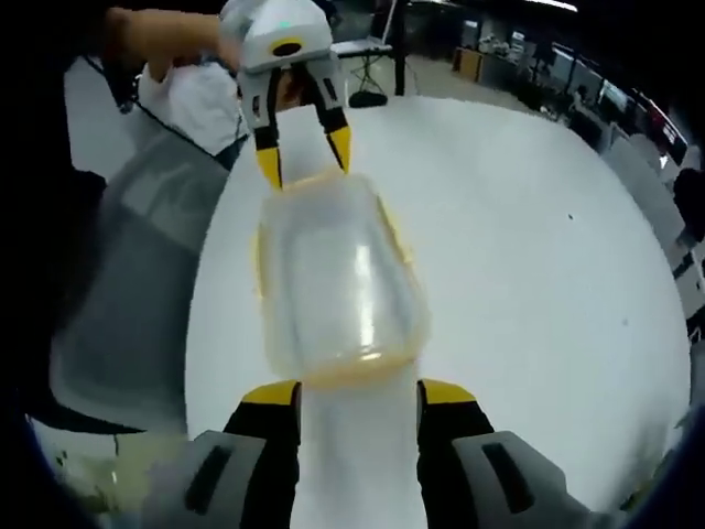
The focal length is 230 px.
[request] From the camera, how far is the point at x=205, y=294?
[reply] 249 mm
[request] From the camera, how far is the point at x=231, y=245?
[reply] 282 mm
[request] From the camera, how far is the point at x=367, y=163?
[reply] 342 mm
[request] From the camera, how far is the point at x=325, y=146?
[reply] 382 mm
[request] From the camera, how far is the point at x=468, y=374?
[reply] 185 mm
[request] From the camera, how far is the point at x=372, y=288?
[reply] 207 mm
